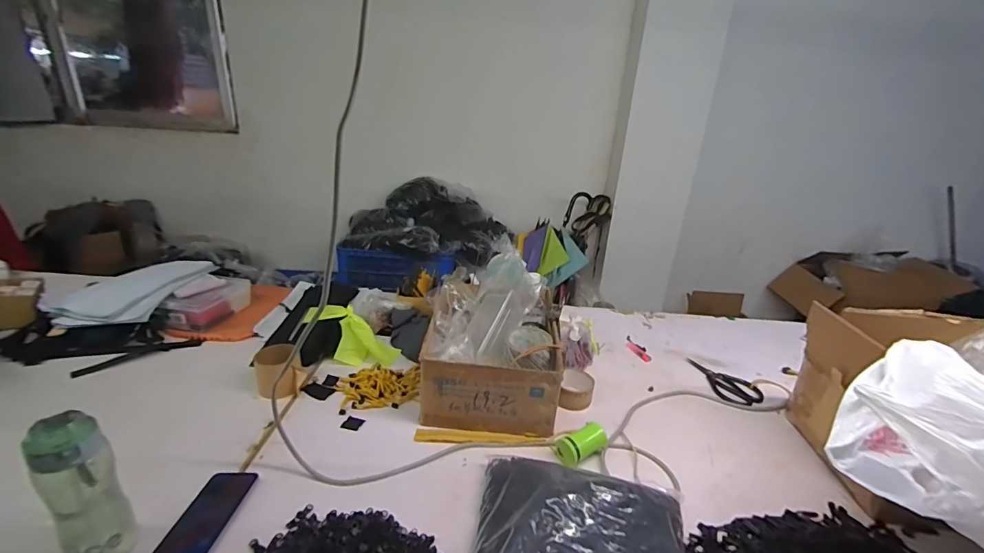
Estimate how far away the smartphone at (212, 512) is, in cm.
60.3
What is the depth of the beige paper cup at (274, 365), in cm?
86.4
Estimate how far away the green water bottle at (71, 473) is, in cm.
53.4
